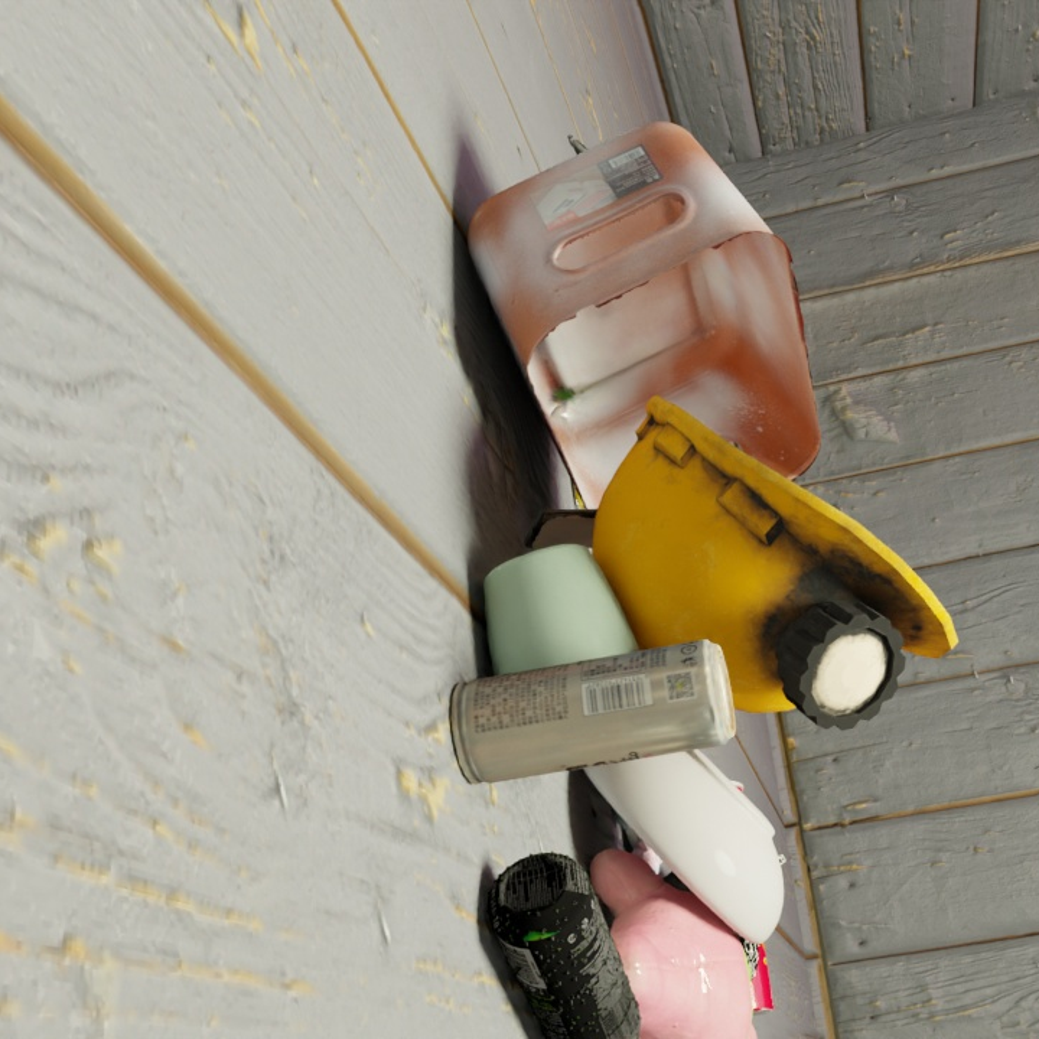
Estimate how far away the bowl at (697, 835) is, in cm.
92.4
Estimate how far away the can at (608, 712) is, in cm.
66.6
